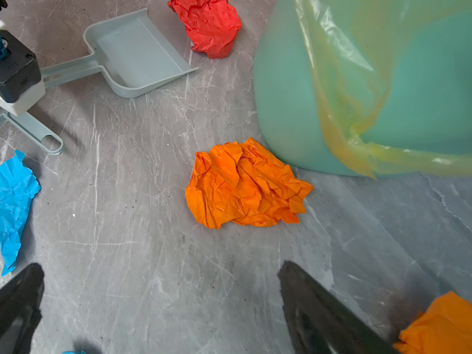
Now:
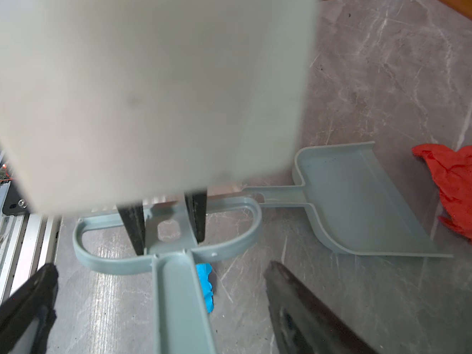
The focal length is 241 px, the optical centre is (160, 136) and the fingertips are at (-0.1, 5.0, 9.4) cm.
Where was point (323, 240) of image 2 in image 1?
[119, 91]
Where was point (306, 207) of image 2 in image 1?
[101, 71]
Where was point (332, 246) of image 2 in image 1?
[126, 93]
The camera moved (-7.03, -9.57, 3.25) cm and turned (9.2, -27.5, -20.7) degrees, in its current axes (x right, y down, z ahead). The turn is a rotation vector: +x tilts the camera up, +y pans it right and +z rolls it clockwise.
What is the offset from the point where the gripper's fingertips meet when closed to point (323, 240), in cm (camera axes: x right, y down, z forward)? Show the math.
Same point in image 1: (119, 91)
Lens distortion: small, but non-square pixels can throw off triangulation
Estimated depth ≈ 25.2 cm
Right of the camera ≈ 17.1 cm
Down from the camera ≈ 10.1 cm
Offset = (right, down, depth) - fingertips = (17.1, 10.1, 25.2) - (-0.1, 5.0, 9.4) = (17.2, 5.1, 15.8) cm
Between the fingers? no
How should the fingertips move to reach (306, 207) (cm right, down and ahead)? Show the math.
Same point in image 1: (101, 71)
Lens distortion: small, but non-square pixels can throw off triangulation
Estimated depth ≈ 27.5 cm
Right of the camera ≈ 16.7 cm
Down from the camera ≈ 7.6 cm
Offset = (right, down, depth) - fingertips = (16.7, 7.6, 27.5) - (-0.1, 5.0, 9.4) = (16.8, 2.6, 18.1) cm
Between the fingers? no
